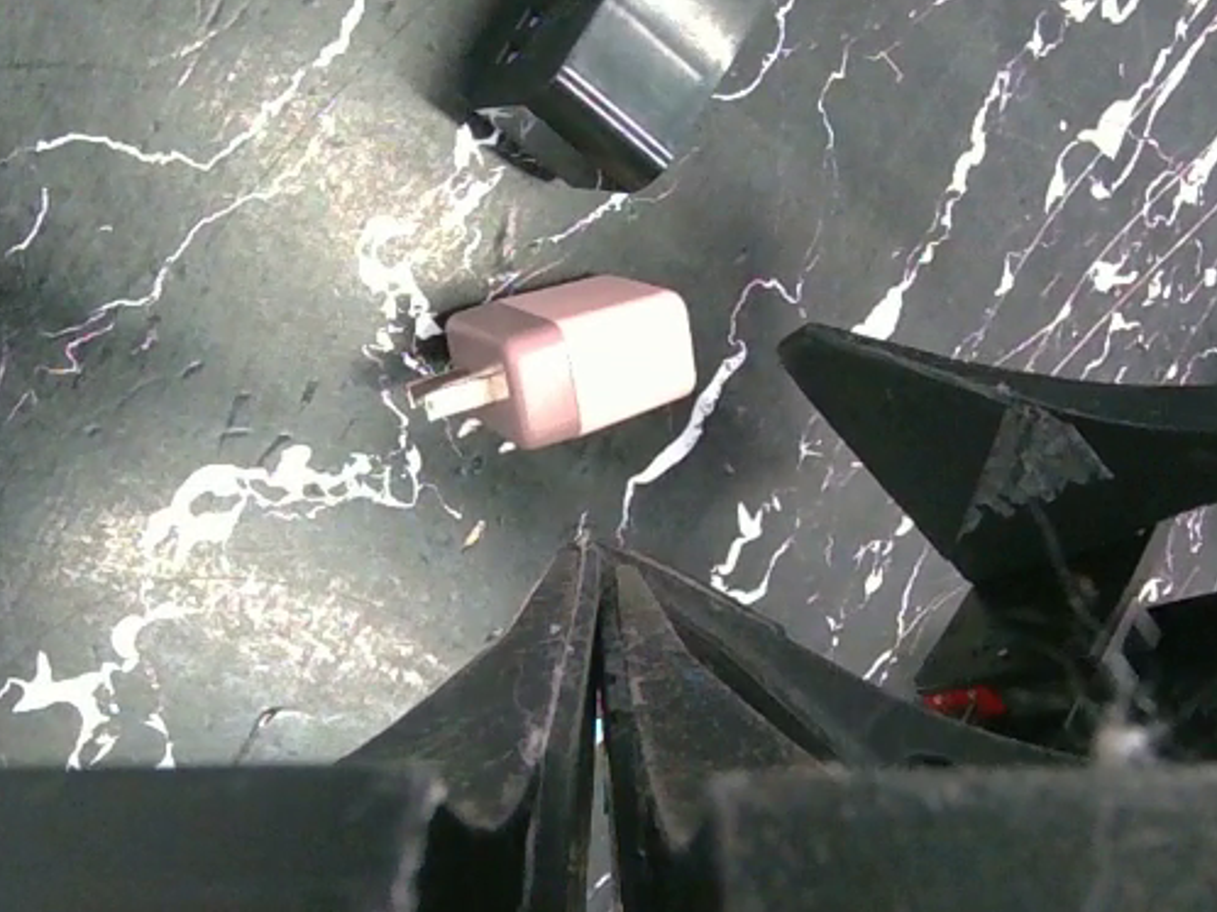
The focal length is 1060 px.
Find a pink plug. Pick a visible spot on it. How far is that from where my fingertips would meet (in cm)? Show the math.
Where the fingertips would meet: pixel (594, 566), depth ≈ 14.9 cm
Pink plug: pixel (575, 350), depth ≈ 22.5 cm
Forward = object depth − fingertip depth = 22.5 − 14.9 = 7.6 cm
Right of the fingertips ≈ -0.5 cm
Down from the fingertips ≈ -3.7 cm
Straight-line distance = √(forward² + right² + down²) = √(7.6² + (-0.5)² + (-3.7)²) = 8.5 cm
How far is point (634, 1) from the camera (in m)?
0.204
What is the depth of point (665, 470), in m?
0.295
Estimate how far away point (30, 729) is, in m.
0.237
